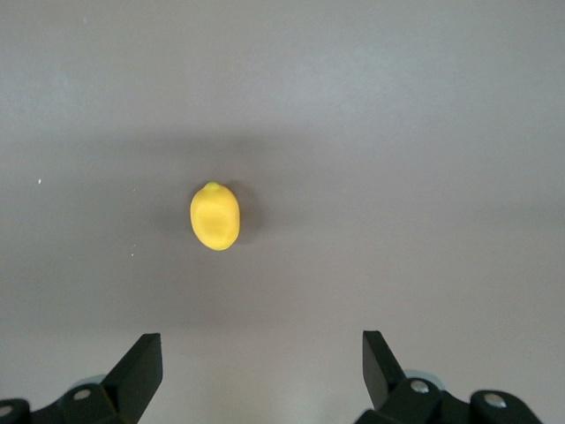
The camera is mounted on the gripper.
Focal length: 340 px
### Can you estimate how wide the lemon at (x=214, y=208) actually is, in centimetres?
6.1 centimetres

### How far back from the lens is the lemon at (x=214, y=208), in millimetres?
426 millimetres

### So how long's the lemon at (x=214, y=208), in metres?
0.087 metres

